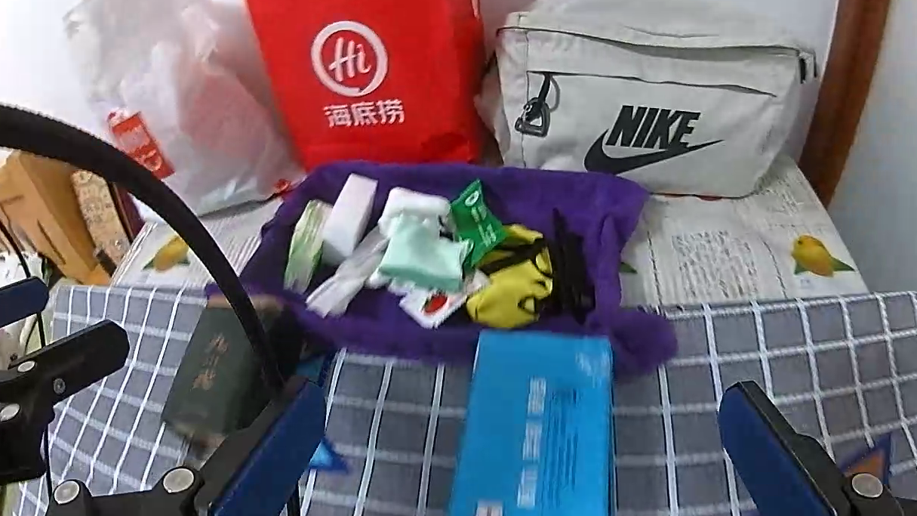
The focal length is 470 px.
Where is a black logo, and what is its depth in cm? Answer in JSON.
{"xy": [654, 128], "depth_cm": 43.3}
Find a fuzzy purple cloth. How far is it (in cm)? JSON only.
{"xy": [599, 207], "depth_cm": 43.2}
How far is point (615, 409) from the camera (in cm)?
31.3
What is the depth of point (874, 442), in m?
0.262
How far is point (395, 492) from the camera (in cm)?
27.7
